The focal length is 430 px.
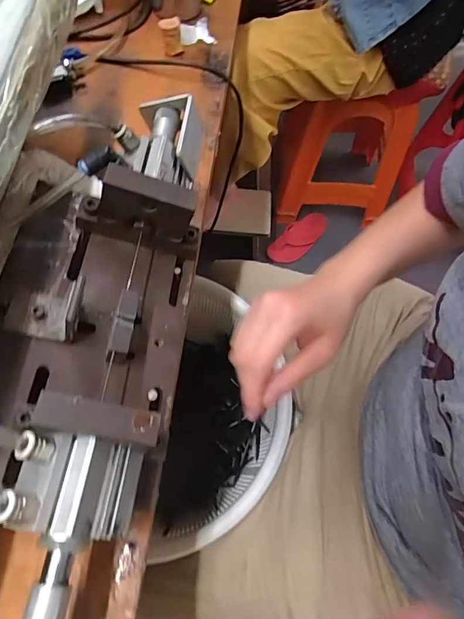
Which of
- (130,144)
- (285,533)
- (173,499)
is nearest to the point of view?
(130,144)

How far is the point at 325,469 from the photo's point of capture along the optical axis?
0.46 metres

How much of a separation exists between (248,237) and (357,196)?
383 mm

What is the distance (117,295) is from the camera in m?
0.35

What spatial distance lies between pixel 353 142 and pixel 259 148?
77.1cm

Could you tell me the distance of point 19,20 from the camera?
0.33 meters

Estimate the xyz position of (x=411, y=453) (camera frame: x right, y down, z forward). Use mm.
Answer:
(149, 120, 354)

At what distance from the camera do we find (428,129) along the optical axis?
1272 mm

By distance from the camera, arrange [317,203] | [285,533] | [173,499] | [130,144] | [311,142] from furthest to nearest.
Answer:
[317,203]
[311,142]
[173,499]
[285,533]
[130,144]

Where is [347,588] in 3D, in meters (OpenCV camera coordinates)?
(0.110, 0.266, 0.406)

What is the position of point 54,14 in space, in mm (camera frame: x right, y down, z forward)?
(-145, -240, 347)

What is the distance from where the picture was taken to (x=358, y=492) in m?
0.43

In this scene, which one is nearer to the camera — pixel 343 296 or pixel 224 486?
pixel 343 296

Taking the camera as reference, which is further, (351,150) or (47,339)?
(351,150)

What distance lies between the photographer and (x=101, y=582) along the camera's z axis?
11.67 inches

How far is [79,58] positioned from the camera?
52.1 cm

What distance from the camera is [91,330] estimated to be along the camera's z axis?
334 millimetres

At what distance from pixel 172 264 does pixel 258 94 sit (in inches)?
20.50

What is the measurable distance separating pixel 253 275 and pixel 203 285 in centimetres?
8.6

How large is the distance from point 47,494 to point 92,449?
0.03 meters

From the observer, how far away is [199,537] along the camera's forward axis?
46.6 centimetres

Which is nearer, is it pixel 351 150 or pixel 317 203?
pixel 317 203

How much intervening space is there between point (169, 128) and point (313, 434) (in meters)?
0.36
